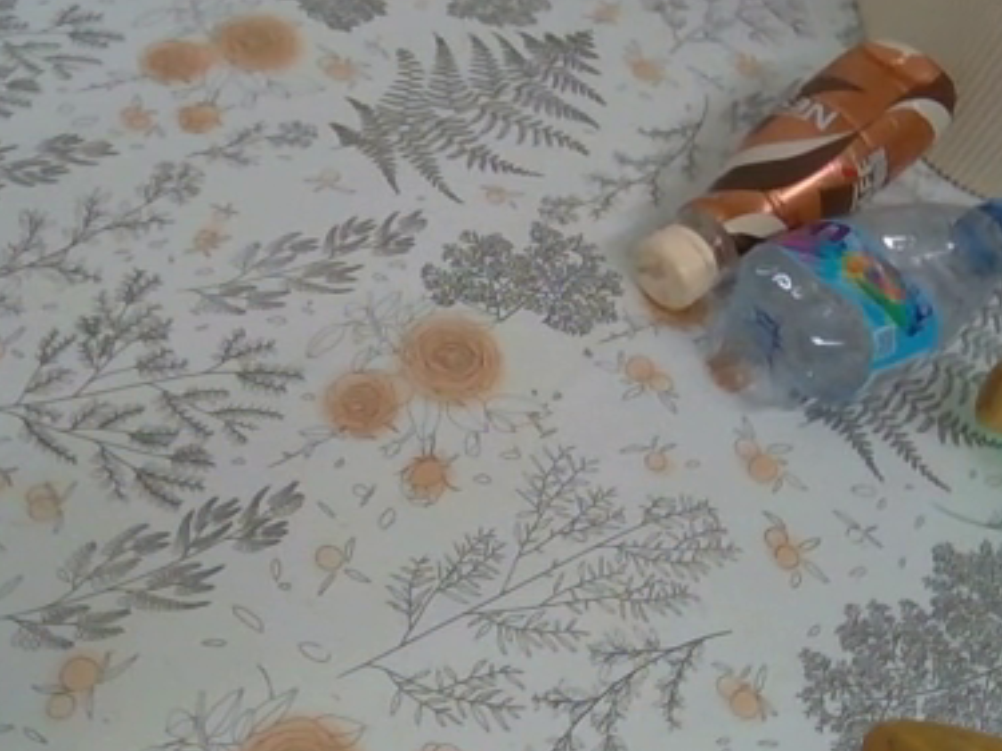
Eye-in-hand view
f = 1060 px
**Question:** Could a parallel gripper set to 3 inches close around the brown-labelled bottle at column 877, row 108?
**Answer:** yep

